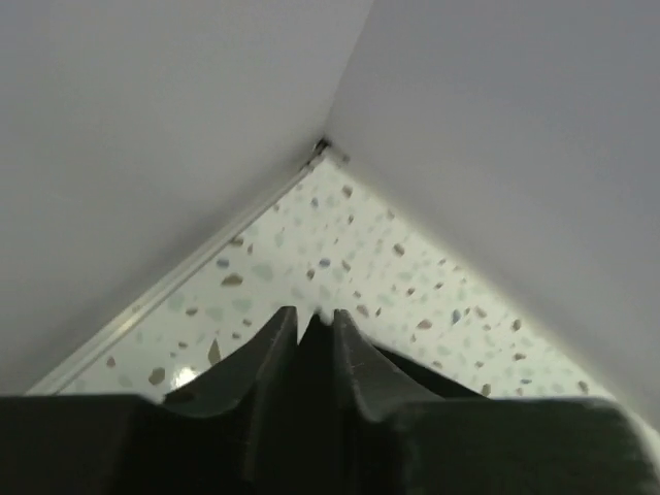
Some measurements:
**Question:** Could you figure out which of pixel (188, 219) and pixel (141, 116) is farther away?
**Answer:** Pixel (188, 219)

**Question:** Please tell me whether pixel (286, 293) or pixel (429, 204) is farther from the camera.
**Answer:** Pixel (429, 204)

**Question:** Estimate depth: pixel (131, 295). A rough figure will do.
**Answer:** 44 cm

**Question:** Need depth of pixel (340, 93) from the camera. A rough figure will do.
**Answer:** 57 cm

